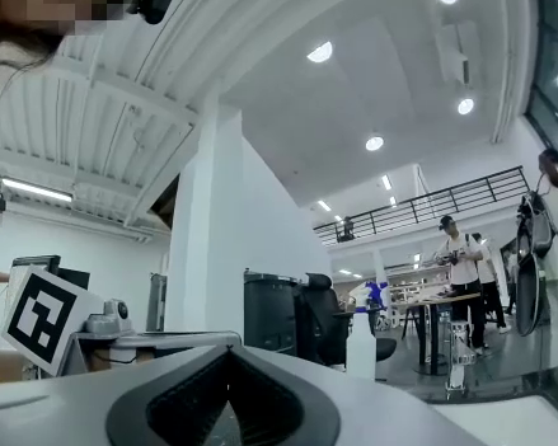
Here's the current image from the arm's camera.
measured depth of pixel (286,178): 724 cm.
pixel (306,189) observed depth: 773 cm.
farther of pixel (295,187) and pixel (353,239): Pixel (295,187).
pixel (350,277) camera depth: 671 cm.
